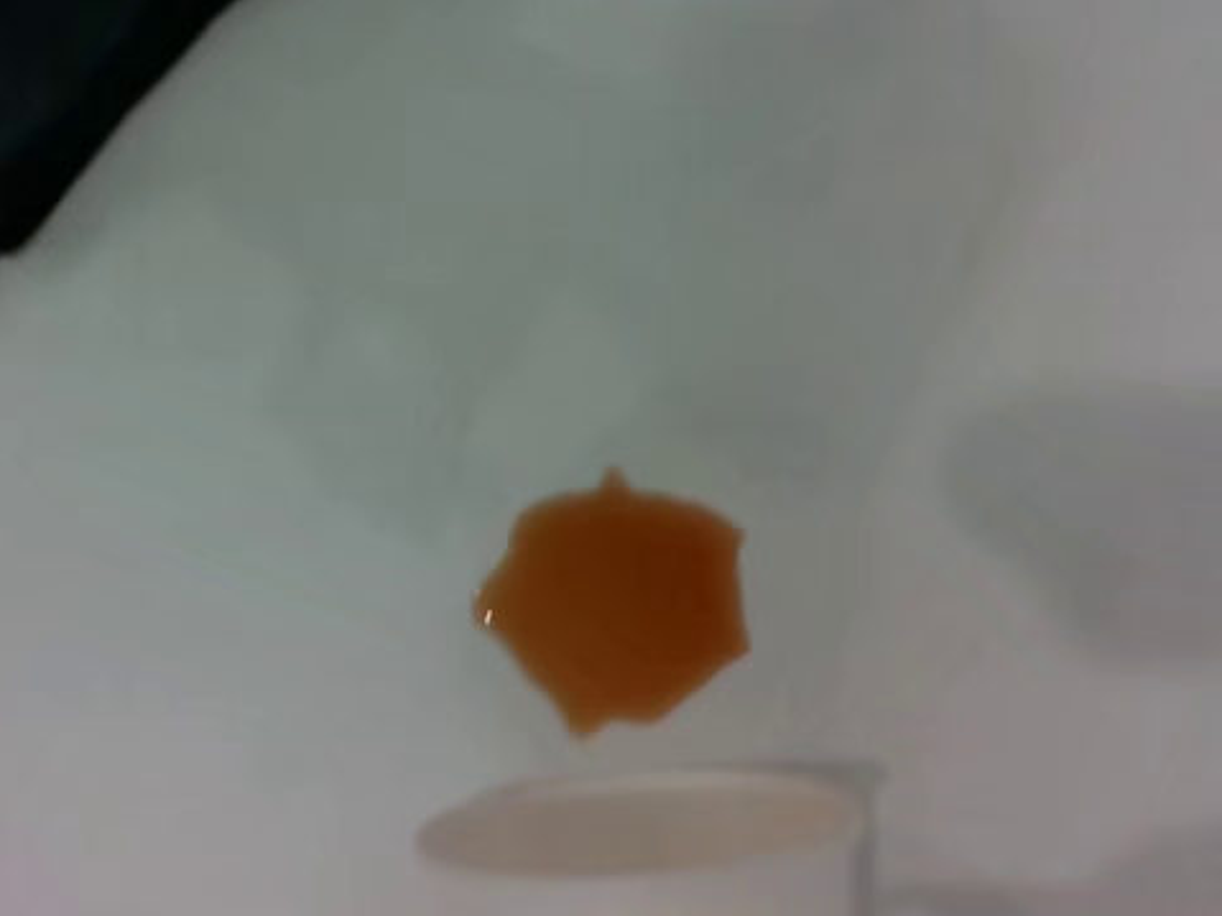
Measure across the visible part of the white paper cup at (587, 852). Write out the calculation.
Actual size ≈ 8.3 cm
Opposite edges: (419, 852), (858, 852)
Size in pixels = 858 − 419 = 439 px
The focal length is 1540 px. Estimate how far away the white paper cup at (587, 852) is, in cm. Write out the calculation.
Depth = focal length × actual size ÷ size in pixels = 1540 × 8.3 ÷ 439 = 29.1 cm
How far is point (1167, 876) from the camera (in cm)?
28.8
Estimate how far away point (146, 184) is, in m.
0.332
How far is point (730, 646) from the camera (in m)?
0.302
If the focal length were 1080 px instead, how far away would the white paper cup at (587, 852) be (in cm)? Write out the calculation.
Depth = focal length × actual size ÷ size in pixels = 1080 × 8.3 ÷ 439 = 20.4 cm
